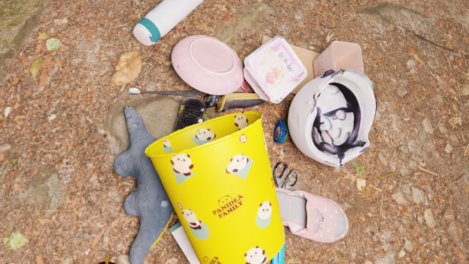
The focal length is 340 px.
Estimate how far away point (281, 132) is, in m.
0.856
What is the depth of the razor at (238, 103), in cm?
86.0
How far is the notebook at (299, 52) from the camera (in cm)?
95.6
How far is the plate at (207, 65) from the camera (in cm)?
83.9
